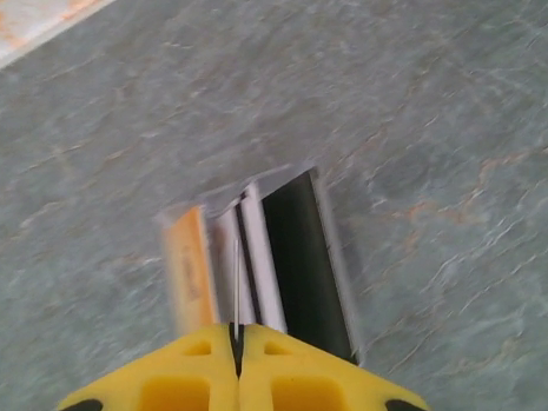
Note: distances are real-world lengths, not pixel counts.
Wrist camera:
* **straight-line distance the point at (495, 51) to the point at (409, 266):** 5.5 inches
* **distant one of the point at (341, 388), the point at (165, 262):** the point at (165, 262)
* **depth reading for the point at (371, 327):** 10.6 inches
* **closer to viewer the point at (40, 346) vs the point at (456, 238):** the point at (456, 238)
